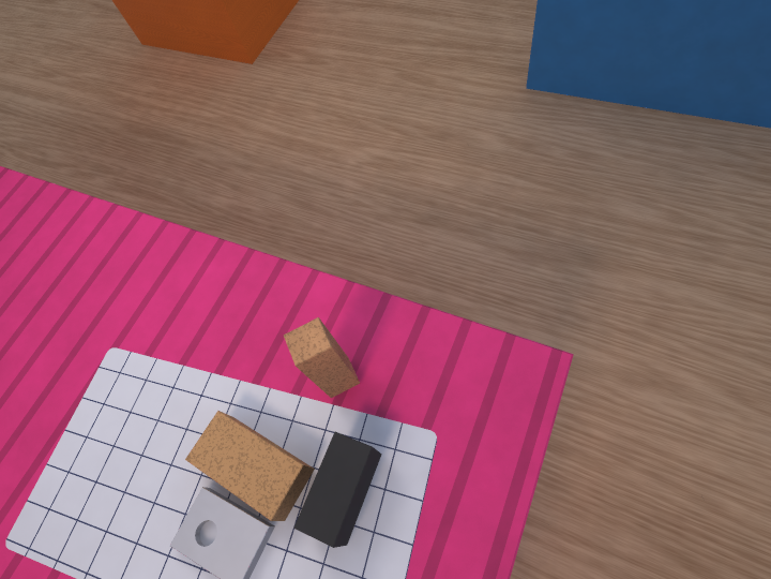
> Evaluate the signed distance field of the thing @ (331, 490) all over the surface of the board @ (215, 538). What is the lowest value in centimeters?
Roughly 3.5 cm.
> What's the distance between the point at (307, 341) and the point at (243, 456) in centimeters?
Roughly 13.8 cm.
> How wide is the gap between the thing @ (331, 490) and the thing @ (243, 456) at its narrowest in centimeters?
Roughly 1.9 cm.
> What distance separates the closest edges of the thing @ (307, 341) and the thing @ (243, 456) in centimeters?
Roughly 6.6 cm.
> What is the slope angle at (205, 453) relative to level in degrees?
Roughly 0°.
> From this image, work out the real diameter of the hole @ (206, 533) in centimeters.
Roughly 2.2 cm.
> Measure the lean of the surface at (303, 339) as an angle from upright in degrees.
Roughly 90°.
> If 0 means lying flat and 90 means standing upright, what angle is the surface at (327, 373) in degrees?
Roughly 90°.
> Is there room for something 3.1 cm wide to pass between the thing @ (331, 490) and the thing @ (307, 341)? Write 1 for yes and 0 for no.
1
